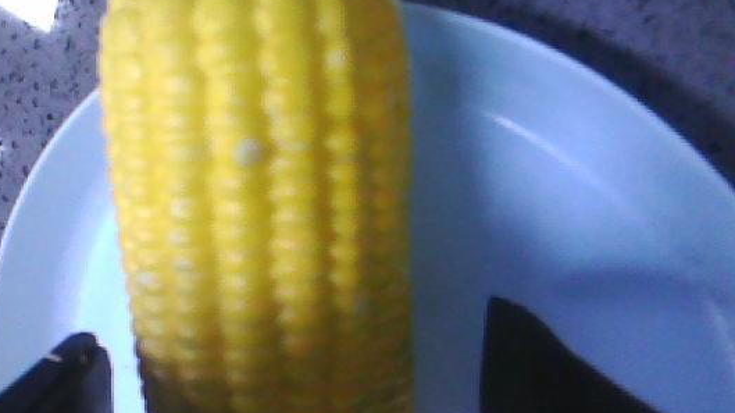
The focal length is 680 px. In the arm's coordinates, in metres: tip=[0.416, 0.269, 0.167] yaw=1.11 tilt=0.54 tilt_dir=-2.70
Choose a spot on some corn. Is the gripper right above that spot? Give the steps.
Corn: pixel (256, 70)
Where the gripper would land: (304, 377)
Error right in the image ~ 0.004 m
Error up in the image ~ 0.049 m
Image right, in the arm's axes = (cos(yaw), sin(yaw)) = (cos(1.11), sin(1.11)) = (0.445, 0.896)
Image up, in the arm's axes = (-sin(yaw), cos(yaw)) = (-0.896, 0.445)
Move = error right * image right + error up * image up = 0.004 * (0.445, 0.896) + 0.049 * (-0.896, 0.445) = (-0.042, 0.025) m
Target = tip + move = (0.416, 0.269) + (-0.042, 0.025) = (0.374, 0.294) m
Distance to move = sqrt((-0.042)**2 + 0.025**2) = 0.049 m
Lined up (within 0.02 m)? 0.049 >= 0.02, so no
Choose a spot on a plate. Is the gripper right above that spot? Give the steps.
Plate: pixel (562, 202)
Where the gripper would land: (304, 377)
Error right in the image ~ 0.038 m
Error up in the image ~ 0.028 m
Image right, in the arm's axes = (cos(yaw), sin(yaw)) = (cos(1.11), sin(1.11)) = (0.445, 0.896)
Image up, in the arm's axes = (-sin(yaw), cos(yaw)) = (-0.896, 0.445)
Move = error right * image right + error up * image up = 0.038 * (0.445, 0.896) + 0.028 * (-0.896, 0.445) = (-0.008, 0.047) m
Target = tip + move = (0.416, 0.269) + (-0.008, 0.047) = (0.408, 0.316) m
Distance to move = sqrt((-0.008)**2 + 0.047**2) = 0.048 m
Lined up (within 0.02 m)? 0.048 >= 0.02, so no
